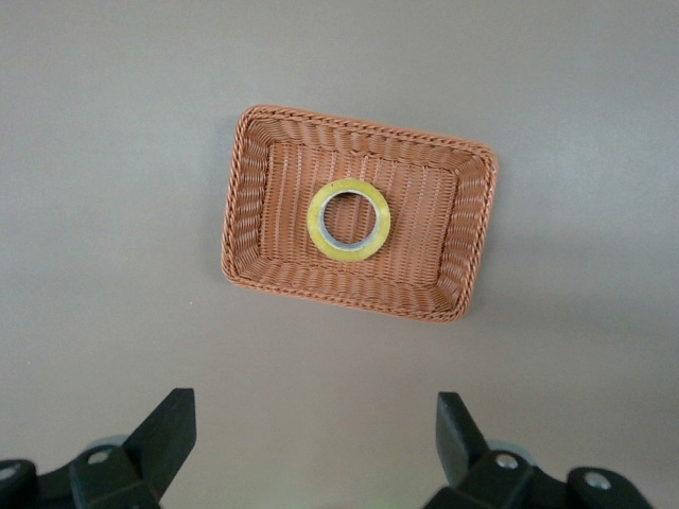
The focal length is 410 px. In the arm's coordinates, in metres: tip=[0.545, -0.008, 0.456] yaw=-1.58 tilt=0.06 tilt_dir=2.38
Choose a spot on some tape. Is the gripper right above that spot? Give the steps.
Tape: pixel (335, 249)
Going straight down, the gripper lands at: (348, 262)
Error right in the picture ≈ -0.017 m
Error up in the picture ≈ 0.019 m
Picture right, in the arm's axes = (cos(yaw), sin(yaw)) = (cos(-1.58), sin(-1.58)) = (-0.009, -1.000)
Picture up, in the arm's axes = (-sin(yaw), cos(yaw)) = (1.000, -0.009)
Move = error right × picture right + error up × picture up = -0.017 × (-0.009, -1.000) + 0.019 × (1.000, -0.009) = (0.019, 0.017) m
New position = tip + move = (0.545, -0.008) + (0.019, 0.017) = (0.564, 0.009) m
Length of the move = √(0.019² + 0.017²) = 0.025 m
Lined up (within 0.02 m)? 0.025 ≥ 0.02, so no
